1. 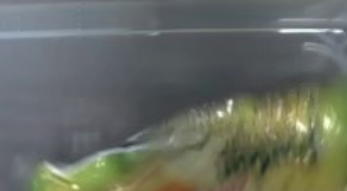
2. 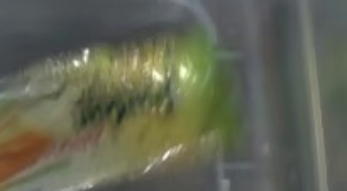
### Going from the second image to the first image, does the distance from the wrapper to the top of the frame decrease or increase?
increase

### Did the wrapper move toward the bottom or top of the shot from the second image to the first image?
bottom

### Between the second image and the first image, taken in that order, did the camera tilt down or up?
up

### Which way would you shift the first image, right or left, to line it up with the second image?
left

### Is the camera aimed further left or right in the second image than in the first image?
right

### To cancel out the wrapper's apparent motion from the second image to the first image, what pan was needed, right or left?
right

